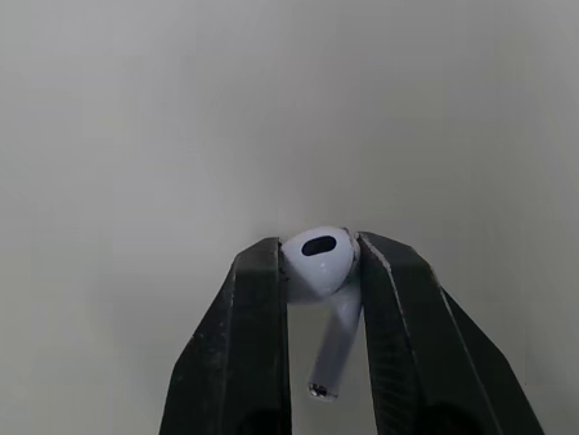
Tell me if point <188, 362> is nearer to the camera than 40 mm. True or false?
false

Which one's nearer, point <257, 237> or point <238, 314>?
point <238, 314>

Is the camera closer to point <282, 243> than to point <413, 318>? True or false?
false

For this photo, is point <272, 214> or point <261, 318> closer to the camera?
point <261, 318>

Measure how far point <413, 318> and point <282, 243> are from each other. [mm]
35

